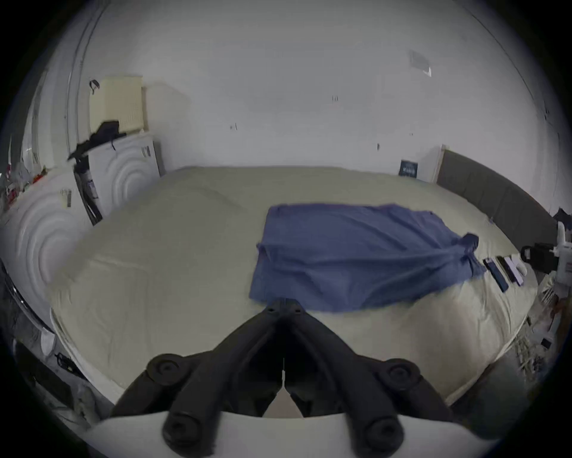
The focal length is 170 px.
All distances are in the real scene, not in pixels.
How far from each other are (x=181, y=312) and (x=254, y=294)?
131 mm

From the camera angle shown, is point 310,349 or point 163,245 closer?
point 310,349

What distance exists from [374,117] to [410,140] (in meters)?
0.347

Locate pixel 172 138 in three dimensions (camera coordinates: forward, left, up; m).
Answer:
(0.951, 0.846, 0.675)

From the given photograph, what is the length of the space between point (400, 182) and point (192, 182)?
1163 millimetres

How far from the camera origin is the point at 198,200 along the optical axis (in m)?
0.551

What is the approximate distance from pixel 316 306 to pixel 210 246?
258 millimetres

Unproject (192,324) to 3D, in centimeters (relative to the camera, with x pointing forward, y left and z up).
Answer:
(21.1, 14.6, -14.7)

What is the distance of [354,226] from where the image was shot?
1.382 feet

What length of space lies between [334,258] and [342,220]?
15.9 cm

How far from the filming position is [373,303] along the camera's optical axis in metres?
0.247

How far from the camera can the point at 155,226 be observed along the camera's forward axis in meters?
0.417

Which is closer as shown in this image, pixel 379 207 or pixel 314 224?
pixel 314 224

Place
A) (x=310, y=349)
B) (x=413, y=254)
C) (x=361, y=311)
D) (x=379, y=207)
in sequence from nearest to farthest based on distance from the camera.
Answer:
(x=310, y=349) < (x=361, y=311) < (x=413, y=254) < (x=379, y=207)

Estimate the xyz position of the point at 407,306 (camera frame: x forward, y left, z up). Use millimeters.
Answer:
(234, -219, -138)

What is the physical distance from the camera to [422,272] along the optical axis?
28.0 centimetres

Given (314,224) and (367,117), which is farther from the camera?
(367,117)

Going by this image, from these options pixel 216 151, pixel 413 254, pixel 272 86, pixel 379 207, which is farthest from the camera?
pixel 216 151

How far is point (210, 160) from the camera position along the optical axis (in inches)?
41.75

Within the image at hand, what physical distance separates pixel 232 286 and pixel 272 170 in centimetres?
76.5

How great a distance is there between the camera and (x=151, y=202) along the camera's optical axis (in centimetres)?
55.4

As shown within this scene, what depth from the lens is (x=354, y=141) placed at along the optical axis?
3.174 feet

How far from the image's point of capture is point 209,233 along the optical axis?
0.397 meters
